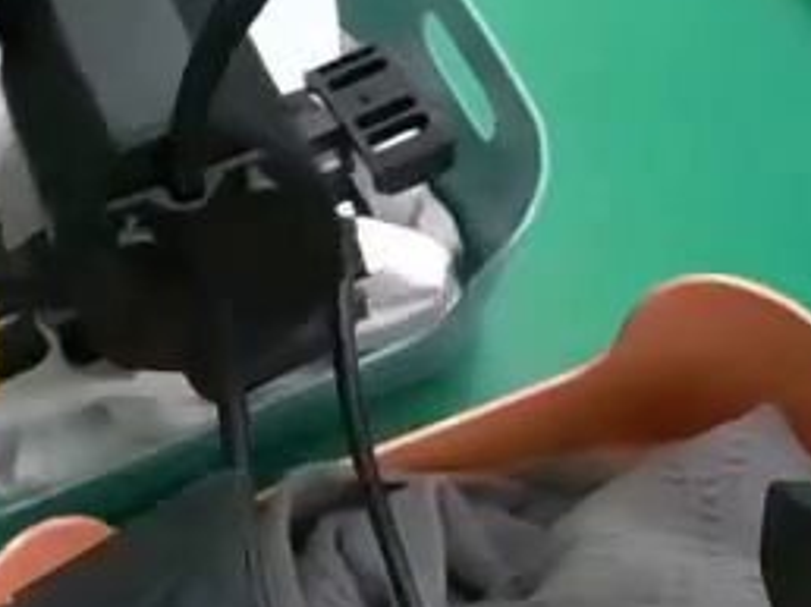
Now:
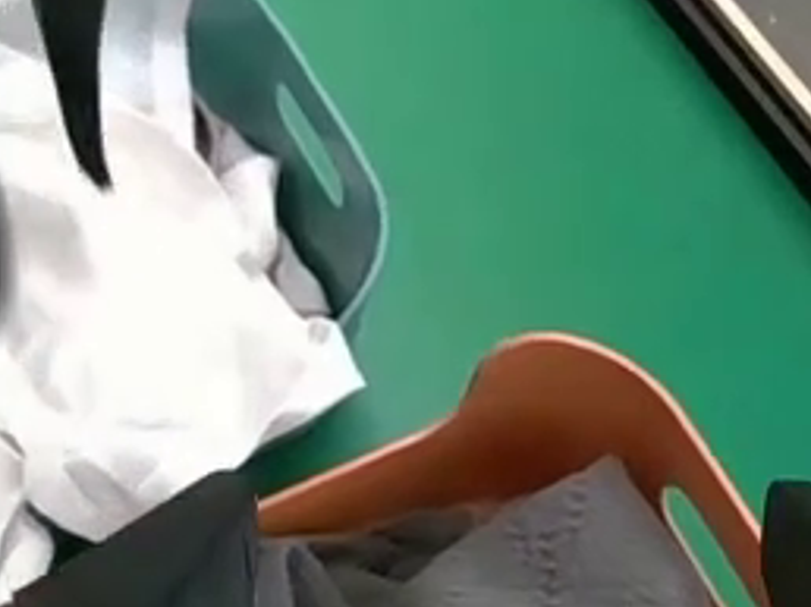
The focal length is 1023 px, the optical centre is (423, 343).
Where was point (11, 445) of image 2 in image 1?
hidden
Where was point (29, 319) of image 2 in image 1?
hidden
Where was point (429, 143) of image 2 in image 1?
[561, 82]
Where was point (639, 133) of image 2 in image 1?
[780, 78]
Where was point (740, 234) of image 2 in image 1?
out of view
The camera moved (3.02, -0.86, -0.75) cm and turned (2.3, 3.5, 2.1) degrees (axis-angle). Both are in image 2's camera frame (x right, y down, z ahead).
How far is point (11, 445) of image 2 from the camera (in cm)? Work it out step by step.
Match in image 1: hidden, so can't triangulate
Depth ≈ 33.9 cm
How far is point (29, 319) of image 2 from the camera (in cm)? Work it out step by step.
Match in image 1: hidden, so can't triangulate
Depth ≈ 36.3 cm
